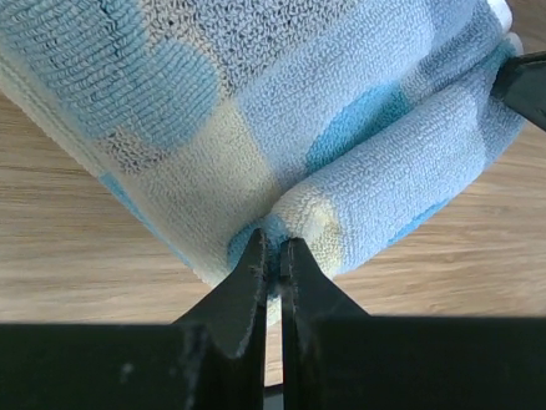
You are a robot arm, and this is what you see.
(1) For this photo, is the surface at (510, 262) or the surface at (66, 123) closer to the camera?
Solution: the surface at (66, 123)
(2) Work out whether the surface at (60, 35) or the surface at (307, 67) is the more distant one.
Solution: the surface at (307, 67)
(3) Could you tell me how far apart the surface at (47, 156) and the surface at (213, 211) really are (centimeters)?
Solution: 4.5 cm
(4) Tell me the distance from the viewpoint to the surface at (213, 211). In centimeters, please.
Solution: 13.8 cm
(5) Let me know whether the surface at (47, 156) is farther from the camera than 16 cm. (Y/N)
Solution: N
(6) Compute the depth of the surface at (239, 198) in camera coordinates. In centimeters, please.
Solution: 14.1 cm
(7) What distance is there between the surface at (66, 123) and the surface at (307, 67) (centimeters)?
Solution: 6.2 cm
